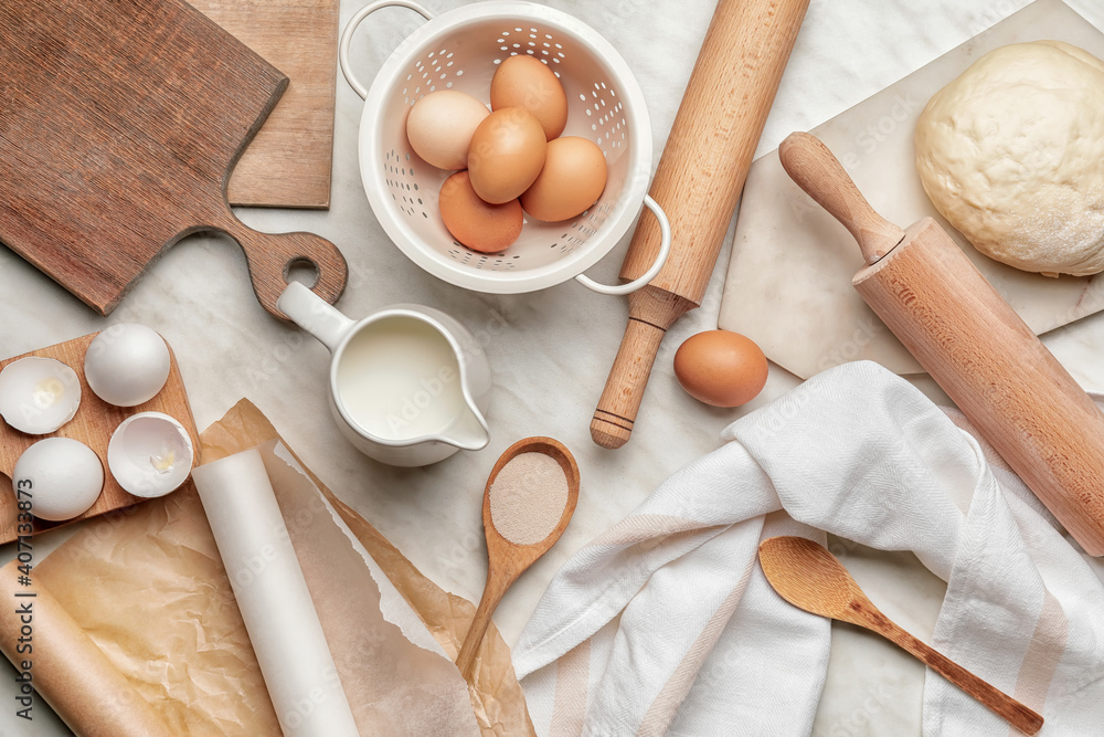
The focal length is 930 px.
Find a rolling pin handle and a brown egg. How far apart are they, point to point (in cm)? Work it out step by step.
Rolling pin handle: pixel (837, 193), depth ≈ 56.8 cm
Brown egg: pixel (506, 155), depth ≈ 51.2 cm
Gap across the image ≈ 19.9 cm
Depth gap = 56.8 - 51.2 = 5.6 cm
Distance = √(gap across the image² + depth gap²) = √(19.9² + 5.6²) = 20.7 cm
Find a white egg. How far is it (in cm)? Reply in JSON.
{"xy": [59, 478], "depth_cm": 53.9}
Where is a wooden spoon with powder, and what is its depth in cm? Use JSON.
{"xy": [520, 522], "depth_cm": 59.5}
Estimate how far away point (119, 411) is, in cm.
57.9
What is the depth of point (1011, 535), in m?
0.579
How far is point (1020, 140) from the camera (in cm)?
56.1
